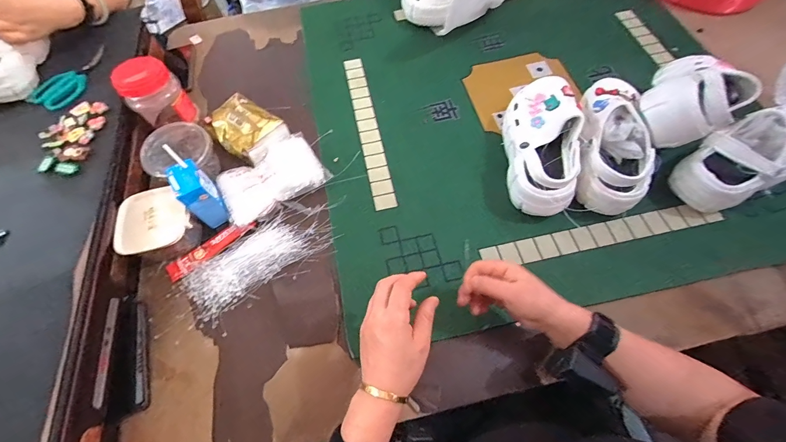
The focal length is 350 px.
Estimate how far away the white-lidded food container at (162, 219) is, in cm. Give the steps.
Edges: (114, 225), (201, 226)
Physical span ≈ 14.7 cm
Apparent span = √((201 - 114)² + (226 - 225)²) = 87 px
Depth = focal length · physical span / apparent span = 350 · 14.7 / 87 = 59.1 cm
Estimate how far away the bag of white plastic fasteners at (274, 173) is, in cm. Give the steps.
Edges: (226, 203), (316, 155)
Physical span ≈ 18.5 cm
Apparent span = √((316 - 226)² + (203 - 155)²) = 102 px
Depth = focal length · physical span / apparent span = 350 · 18.5 / 102 = 63.5 cm
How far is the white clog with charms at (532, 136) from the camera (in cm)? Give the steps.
Edges: (543, 76), (543, 216)
Physical span ≈ 23.8 cm
Apparent span = 216 - 76 = 140 px
Depth = focal length · physical span / apparent span = 350 · 23.8 / 140 = 59.5 cm
